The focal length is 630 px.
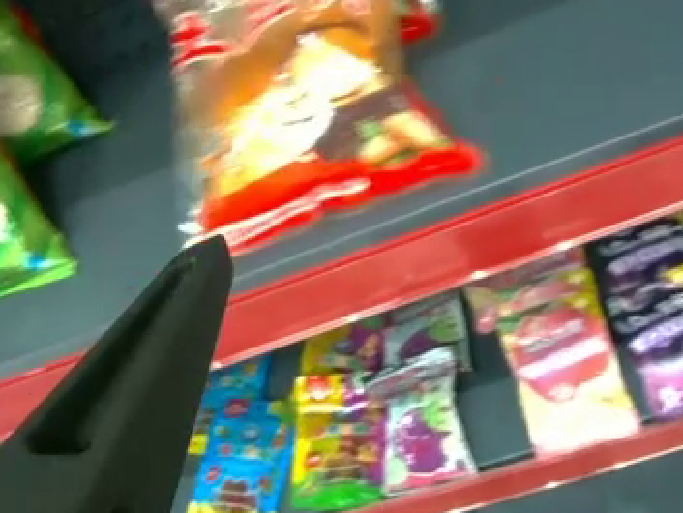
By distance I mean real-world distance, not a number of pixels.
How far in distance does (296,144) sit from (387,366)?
1.453 feet

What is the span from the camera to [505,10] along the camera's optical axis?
42.8 cm

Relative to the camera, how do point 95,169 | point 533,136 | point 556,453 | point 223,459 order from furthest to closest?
point 223,459
point 556,453
point 95,169
point 533,136

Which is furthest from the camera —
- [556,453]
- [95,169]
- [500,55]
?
[556,453]

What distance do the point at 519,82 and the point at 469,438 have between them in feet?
1.447

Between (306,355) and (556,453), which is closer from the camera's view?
(556,453)

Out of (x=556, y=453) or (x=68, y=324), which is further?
(x=556, y=453)

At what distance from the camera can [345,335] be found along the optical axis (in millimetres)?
821

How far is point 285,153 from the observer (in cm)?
36.8

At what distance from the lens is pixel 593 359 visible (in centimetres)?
64.9

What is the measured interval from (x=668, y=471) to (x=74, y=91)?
0.929 metres

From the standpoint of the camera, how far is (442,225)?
342 mm

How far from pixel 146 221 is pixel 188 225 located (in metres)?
0.057

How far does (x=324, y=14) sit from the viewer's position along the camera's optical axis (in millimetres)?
356

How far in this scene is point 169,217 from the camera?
0.449 meters

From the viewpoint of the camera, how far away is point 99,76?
59.9 centimetres

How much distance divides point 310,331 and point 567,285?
447mm

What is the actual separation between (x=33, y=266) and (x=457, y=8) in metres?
0.338

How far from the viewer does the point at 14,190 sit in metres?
0.467

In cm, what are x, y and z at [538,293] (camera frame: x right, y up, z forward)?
(22.9, -4.4, 71.5)

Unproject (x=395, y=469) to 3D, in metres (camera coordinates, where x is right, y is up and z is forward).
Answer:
(0.061, -0.237, 0.693)

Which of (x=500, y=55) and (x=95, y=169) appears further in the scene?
(x=95, y=169)

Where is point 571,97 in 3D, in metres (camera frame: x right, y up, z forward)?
(0.131, 0.090, 0.354)
